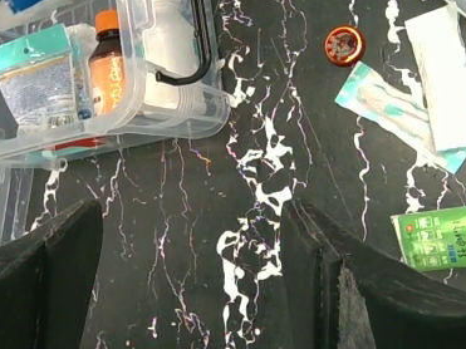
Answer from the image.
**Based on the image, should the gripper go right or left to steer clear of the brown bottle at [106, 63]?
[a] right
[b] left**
[a] right

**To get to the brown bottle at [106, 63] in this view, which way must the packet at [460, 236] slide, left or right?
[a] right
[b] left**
[b] left

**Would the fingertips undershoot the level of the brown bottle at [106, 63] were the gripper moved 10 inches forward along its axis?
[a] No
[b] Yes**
[a] No

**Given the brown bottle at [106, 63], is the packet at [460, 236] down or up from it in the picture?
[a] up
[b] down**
[b] down

